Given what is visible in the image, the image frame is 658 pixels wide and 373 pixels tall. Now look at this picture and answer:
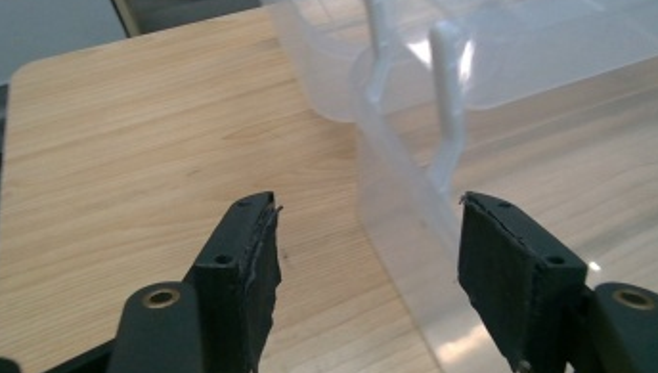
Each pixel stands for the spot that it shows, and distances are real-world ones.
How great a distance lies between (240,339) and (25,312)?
230 mm

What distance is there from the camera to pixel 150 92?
1.187 ft

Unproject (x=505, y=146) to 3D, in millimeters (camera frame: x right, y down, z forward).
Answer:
(131, -30, 310)

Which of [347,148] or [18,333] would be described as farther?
[347,148]

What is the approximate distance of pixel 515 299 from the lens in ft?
0.255

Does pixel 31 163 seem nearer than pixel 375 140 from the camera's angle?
No

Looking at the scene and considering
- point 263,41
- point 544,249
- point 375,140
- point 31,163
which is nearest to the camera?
point 544,249

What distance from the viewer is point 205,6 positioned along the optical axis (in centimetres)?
166.1

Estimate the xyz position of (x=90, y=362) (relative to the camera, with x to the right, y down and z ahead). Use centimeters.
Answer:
(-3.7, 2.7, 6.3)

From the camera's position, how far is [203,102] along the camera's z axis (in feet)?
1.153

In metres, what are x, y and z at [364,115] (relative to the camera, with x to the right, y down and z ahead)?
(0.016, -0.032, 0.191)

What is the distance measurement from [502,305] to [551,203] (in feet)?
0.730

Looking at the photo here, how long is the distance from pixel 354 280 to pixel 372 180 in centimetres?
6.1

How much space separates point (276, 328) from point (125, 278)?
0.326 ft

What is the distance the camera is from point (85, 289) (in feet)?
0.797

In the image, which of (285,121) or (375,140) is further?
(285,121)

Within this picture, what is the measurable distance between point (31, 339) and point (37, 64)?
28.6cm

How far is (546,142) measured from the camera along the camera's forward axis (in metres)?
0.310

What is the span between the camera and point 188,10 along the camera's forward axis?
1.649 m

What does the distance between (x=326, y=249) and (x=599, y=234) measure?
0.171 metres

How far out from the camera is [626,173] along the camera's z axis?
289mm

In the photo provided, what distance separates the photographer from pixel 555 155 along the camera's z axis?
30.1 cm

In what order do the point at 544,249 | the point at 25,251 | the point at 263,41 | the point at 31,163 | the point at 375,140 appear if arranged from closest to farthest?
the point at 544,249 < the point at 375,140 < the point at 25,251 < the point at 31,163 < the point at 263,41
